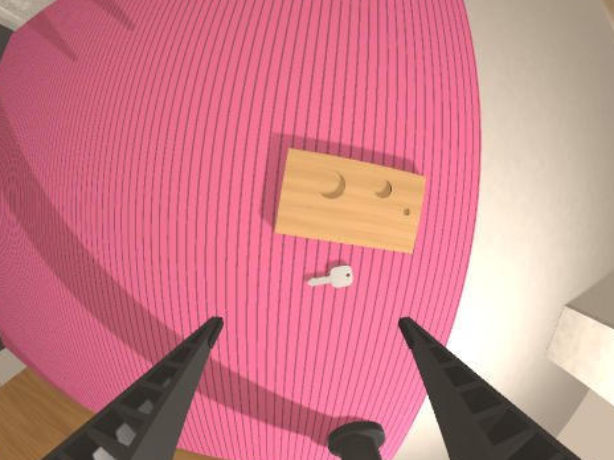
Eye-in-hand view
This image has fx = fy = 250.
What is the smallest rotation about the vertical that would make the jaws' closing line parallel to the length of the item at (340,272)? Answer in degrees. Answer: Roughly 10 degrees
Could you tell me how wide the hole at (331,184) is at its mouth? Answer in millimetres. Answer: Roughly 27 millimeters
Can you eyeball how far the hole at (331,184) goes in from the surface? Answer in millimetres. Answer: Roughly 3 millimeters
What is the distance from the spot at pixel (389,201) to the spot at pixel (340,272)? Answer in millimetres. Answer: Roughly 87 millimeters
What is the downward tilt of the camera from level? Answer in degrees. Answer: Roughly 82 degrees
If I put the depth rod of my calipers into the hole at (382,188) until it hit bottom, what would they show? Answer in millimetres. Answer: Roughly 3 millimeters
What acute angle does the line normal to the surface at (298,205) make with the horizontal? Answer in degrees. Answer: Roughly 90 degrees
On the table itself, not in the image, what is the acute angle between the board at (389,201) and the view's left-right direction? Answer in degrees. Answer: Roughly 9 degrees
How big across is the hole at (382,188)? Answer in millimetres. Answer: Roughly 19 millimeters
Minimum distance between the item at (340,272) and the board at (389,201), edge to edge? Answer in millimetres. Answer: Roughly 23 millimeters
